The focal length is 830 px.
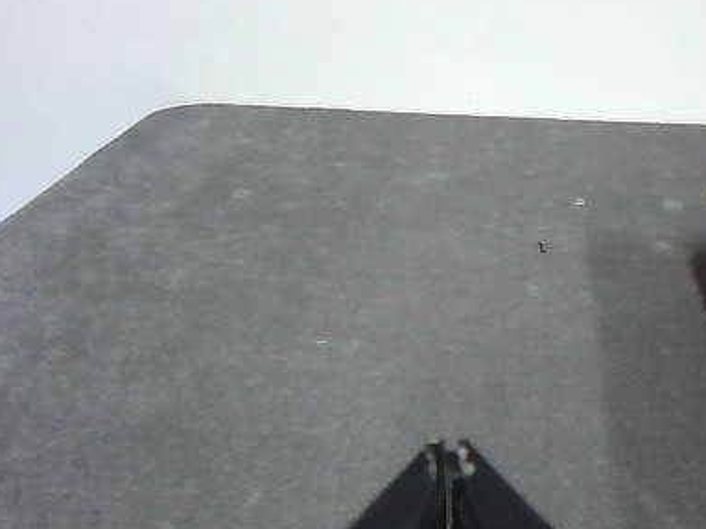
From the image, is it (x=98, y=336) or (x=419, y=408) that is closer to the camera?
(x=419, y=408)

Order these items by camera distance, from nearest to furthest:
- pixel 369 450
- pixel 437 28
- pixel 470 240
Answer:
pixel 369 450, pixel 470 240, pixel 437 28

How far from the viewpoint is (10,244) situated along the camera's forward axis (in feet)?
1.70

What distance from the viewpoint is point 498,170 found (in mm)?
625

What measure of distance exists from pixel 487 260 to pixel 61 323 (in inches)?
9.02

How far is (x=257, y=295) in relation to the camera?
453 millimetres

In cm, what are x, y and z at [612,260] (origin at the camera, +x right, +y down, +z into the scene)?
(15.3, -0.2, 48.1)

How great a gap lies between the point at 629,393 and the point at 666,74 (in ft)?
1.40

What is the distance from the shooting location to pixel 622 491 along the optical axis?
0.31 meters

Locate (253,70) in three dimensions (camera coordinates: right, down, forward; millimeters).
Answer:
(-85, -168, 754)

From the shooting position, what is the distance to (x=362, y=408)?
1.185 ft

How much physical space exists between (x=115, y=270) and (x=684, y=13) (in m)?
0.49

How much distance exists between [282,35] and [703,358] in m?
0.48

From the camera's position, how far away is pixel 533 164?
2.074 feet

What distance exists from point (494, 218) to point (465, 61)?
233 mm

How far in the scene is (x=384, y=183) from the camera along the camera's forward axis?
23.75 inches

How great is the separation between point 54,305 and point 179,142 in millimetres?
274

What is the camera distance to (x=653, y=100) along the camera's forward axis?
27.97 inches

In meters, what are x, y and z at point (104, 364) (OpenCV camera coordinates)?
(-0.113, 0.046, 0.399)

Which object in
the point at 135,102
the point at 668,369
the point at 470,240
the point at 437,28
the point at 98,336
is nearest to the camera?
the point at 668,369

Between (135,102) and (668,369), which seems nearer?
(668,369)

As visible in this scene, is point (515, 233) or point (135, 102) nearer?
point (515, 233)

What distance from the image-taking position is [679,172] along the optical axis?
61.4 centimetres
